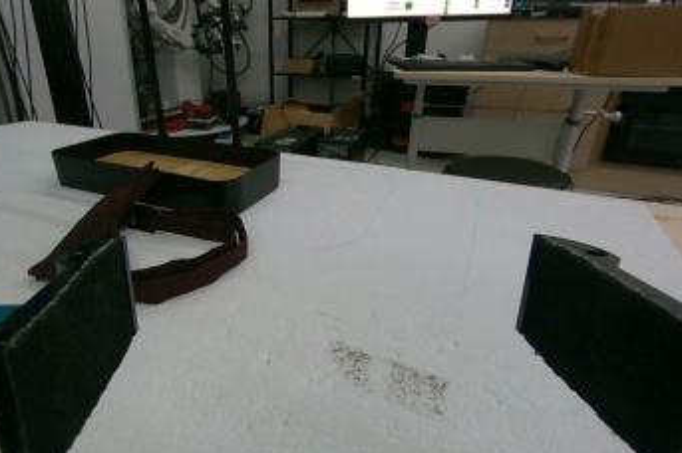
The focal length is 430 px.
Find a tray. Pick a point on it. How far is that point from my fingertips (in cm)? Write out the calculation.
Where the fingertips would meet: pixel (314, 262), depth ~ 11.2 cm
Tray: pixel (201, 183), depth ~ 32.2 cm
Ahead = object depth - fingertip depth = 32.2 - 11.2 = 21.0 cm
Right of the fingertips ~ -6.7 cm
Down from the fingertips ~ -4.7 cm
Total distance = sqrt(ahead**2 + right**2 + down**2) = sqrt(21.0**2 + (-6.7)**2 + (-4.7)**2) = 22.5 cm
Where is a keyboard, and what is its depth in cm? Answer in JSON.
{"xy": [408, 64], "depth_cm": 144.7}
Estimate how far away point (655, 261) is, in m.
0.268
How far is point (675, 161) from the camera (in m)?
2.029
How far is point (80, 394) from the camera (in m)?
0.071
